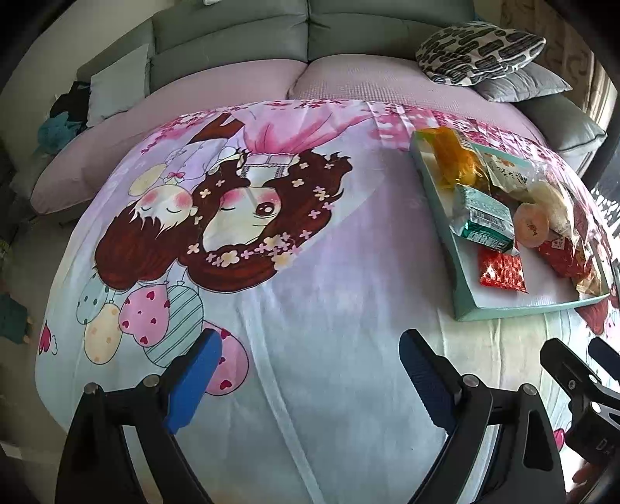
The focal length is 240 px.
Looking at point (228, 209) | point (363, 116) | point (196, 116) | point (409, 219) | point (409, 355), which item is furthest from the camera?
point (196, 116)

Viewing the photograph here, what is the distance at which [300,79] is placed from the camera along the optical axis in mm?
526

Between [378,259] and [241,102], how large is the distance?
482 mm

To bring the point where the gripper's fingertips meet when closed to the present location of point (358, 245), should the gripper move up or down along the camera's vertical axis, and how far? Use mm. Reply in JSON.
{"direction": "up", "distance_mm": 53}

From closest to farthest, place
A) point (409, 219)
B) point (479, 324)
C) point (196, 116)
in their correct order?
point (479, 324) → point (409, 219) → point (196, 116)

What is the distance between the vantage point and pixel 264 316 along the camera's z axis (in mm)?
175

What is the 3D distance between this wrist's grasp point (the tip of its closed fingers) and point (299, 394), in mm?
54

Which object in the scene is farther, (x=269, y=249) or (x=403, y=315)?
(x=269, y=249)

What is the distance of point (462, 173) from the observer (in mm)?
188

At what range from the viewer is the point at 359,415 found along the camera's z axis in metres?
0.135

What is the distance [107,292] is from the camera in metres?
0.182

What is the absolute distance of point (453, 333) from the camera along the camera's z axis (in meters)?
0.155

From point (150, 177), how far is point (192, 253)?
0.169 meters

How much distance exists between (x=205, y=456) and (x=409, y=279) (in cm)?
21.2

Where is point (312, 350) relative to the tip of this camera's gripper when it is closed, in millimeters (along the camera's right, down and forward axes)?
(3, 24, 30)

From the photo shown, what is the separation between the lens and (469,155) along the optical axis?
0.182m

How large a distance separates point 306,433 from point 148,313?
168mm

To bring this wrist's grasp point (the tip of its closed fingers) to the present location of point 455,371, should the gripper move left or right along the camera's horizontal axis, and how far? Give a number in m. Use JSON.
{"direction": "right", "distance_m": 0.056}

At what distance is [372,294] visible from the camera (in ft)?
0.584

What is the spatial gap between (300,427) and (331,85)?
0.592 meters

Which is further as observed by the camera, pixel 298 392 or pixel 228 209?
pixel 228 209

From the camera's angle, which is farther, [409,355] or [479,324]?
[479,324]

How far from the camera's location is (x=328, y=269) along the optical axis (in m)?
0.192

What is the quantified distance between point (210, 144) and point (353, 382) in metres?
0.340

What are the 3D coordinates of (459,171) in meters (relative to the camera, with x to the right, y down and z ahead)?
(0.150, -0.094, 0.188)

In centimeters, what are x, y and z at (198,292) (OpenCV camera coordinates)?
(-9.5, 2.2, 18.7)

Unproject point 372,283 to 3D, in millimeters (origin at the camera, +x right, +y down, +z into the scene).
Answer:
(50, 14, 182)
